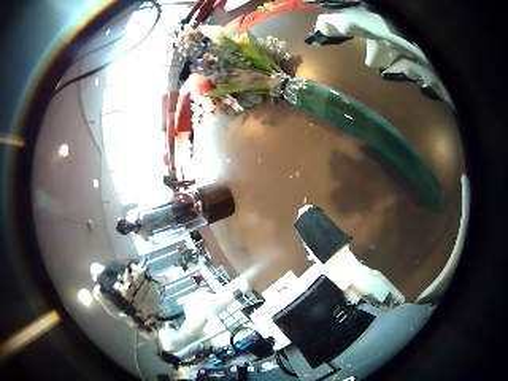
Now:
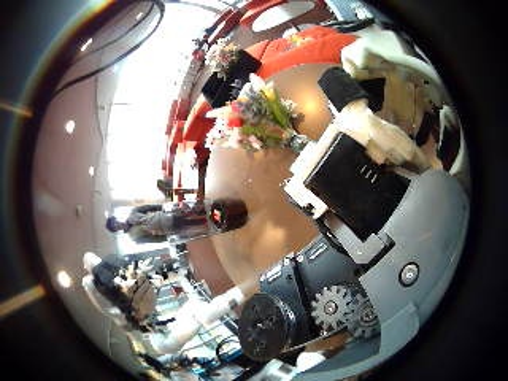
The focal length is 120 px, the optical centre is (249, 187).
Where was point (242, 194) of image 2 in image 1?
[226, 176]
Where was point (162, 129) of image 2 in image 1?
[158, 126]
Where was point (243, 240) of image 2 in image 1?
[236, 228]
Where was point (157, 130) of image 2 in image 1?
[152, 129]
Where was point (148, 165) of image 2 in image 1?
[149, 165]
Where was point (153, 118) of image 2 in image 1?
[146, 117]
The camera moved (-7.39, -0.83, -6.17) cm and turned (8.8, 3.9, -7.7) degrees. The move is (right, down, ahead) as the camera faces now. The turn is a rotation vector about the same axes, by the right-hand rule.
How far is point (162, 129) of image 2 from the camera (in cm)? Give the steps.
Same point in image 1: (158, 126)
Lens distortion: too large to triangulate
Depth by eye ≈ 381.6 cm
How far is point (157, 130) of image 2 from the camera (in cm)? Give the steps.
Same point in image 1: (152, 129)
Lens distortion: too large to triangulate
Depth by eye ≈ 369.1 cm
